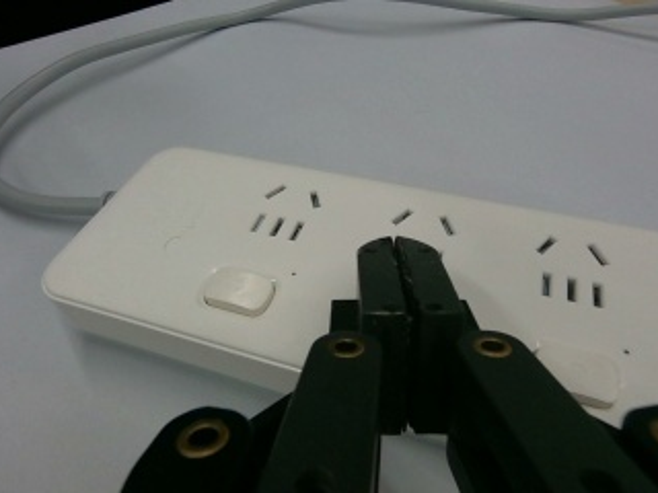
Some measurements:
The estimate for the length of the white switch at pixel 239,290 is 18 mm.
